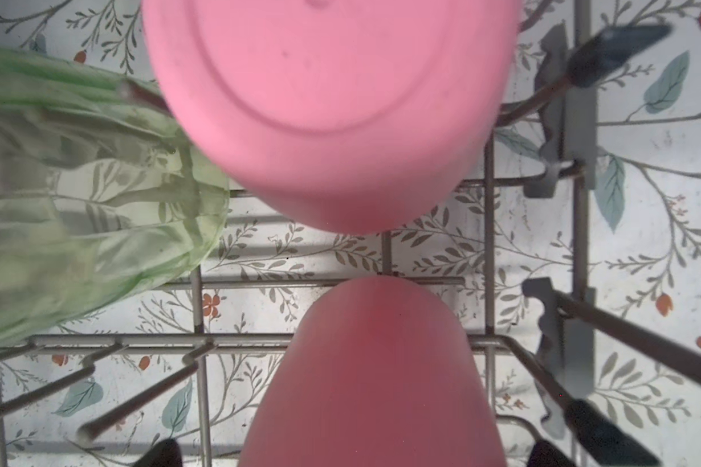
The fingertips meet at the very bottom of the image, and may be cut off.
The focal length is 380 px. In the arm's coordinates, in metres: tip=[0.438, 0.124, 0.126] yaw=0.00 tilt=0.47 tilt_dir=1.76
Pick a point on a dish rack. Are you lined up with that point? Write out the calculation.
Dish rack: pixel (559, 363)
Spot straight below the gripper: (371, 338)
Offset right in the image ≈ 0.063 m
Offset up in the image ≈ 0.014 m (measured in the arm's xy plane; from this camera angle, the point appears below the landing spot)
Image right, in the arm's axes = (cos(yaw), sin(yaw)) = (cos(0.00), sin(0.00)) = (1.000, 0.000)
Image up, in the arm's axes = (-sin(yaw), cos(yaw)) = (0.000, 1.000)
Move = offset right * image right + offset up * image up = 0.063 * (1.000, 0.000) + 0.014 * (0.000, 1.000) = (0.063, 0.014) m
Target = tip + move = (0.438, 0.124) + (0.063, 0.014) = (0.501, 0.138) m
Distance to move = sqrt(0.063^2 + 0.014^2) = 0.065 m
Lined up (within 0.02 m)? 0.065 >= 0.02, so no
